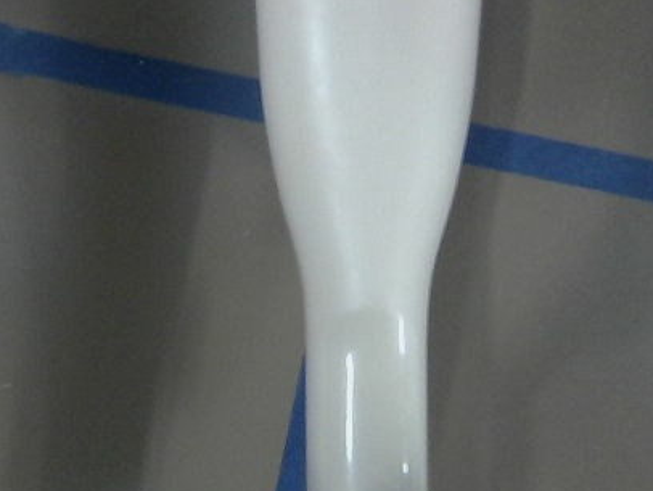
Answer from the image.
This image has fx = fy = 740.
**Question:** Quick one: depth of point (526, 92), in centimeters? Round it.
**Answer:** Approximately 18 cm.

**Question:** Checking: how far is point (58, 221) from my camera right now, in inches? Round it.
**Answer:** Estimated at 7 in.

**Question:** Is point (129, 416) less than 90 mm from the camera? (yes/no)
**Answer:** No

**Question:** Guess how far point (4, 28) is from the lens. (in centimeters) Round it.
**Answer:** Approximately 18 cm.

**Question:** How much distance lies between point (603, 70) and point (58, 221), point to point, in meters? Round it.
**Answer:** About 0.14 m apart.

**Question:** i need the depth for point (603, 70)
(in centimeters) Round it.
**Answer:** Looks like 18 cm.

